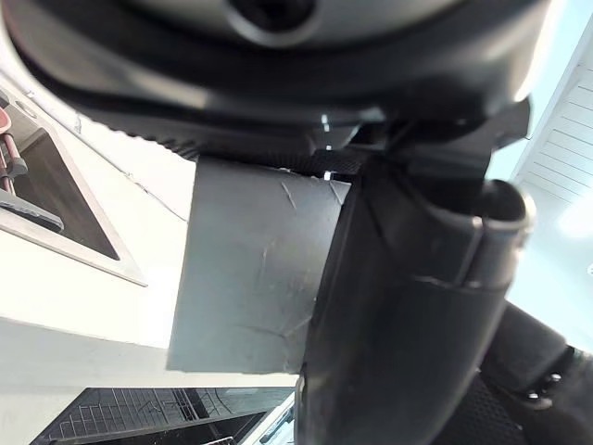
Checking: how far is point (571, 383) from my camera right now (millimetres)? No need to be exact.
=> 71
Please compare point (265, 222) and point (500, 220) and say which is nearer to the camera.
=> point (500, 220)
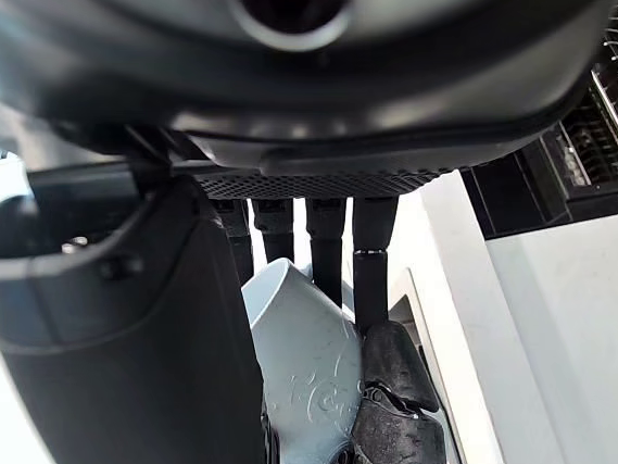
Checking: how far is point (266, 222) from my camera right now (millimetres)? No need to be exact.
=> 140
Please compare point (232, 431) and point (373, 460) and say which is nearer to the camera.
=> point (232, 431)
